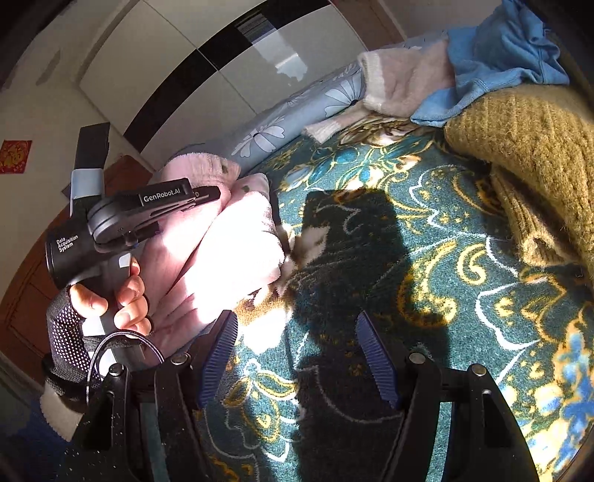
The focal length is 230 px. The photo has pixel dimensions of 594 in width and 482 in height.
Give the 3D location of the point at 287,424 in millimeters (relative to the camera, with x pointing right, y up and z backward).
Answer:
(-5, -109, -117)

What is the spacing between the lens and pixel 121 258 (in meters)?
0.130

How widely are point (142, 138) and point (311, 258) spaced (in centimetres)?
222.5

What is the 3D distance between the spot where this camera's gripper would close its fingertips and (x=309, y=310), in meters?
0.039

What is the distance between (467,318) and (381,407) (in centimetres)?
6.6

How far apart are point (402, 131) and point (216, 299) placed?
305mm

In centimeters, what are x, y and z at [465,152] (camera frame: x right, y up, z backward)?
(14.8, 8.9, -14.3)

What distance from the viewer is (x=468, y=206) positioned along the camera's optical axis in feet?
0.413

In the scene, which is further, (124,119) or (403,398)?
(124,119)

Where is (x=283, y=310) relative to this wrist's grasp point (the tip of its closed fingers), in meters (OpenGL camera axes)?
(-0.011, -0.009, -0.054)

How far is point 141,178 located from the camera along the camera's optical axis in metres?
1.450

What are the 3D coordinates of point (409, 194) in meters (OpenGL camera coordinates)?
(0.097, 0.051, -0.171)

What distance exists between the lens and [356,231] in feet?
0.613

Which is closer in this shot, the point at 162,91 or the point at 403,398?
the point at 403,398

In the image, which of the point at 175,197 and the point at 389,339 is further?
the point at 175,197

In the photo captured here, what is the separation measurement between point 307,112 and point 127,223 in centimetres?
48.9

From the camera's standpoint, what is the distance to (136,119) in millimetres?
1395

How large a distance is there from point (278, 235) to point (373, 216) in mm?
118

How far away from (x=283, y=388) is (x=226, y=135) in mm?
1886

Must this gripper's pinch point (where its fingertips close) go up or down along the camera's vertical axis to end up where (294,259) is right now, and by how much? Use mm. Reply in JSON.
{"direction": "up", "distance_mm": 32}

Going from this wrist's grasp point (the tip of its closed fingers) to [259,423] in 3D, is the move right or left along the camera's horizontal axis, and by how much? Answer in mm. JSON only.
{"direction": "left", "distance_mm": 27}

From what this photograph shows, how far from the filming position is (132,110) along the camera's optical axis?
1.317 meters

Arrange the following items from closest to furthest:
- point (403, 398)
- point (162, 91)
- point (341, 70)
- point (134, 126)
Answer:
point (403, 398) < point (341, 70) < point (162, 91) < point (134, 126)

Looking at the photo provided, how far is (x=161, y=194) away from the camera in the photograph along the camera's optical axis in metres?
0.131

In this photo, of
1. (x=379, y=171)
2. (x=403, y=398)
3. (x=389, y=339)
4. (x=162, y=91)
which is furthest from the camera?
(x=162, y=91)

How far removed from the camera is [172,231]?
0.190 metres

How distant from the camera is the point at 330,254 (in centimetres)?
19.1
